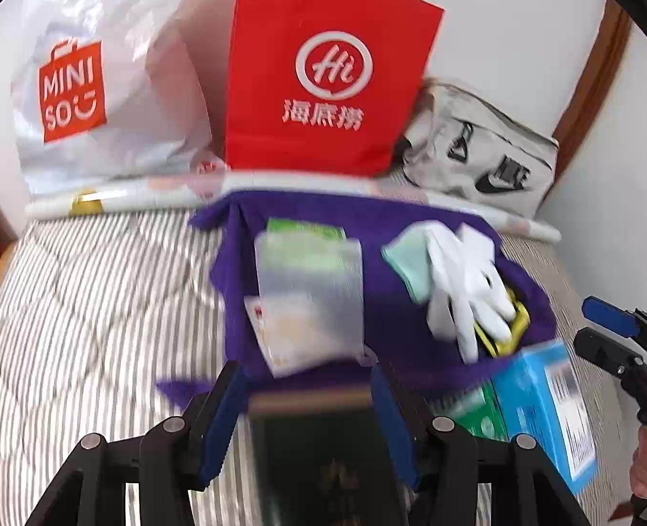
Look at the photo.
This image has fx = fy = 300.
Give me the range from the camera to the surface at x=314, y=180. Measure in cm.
32 cm.
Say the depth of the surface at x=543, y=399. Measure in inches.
7 in.
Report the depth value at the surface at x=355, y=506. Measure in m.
0.11 m.
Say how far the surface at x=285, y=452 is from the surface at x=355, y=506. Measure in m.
0.05 m.
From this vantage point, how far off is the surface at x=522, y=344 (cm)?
25 cm.
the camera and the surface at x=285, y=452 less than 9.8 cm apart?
No.
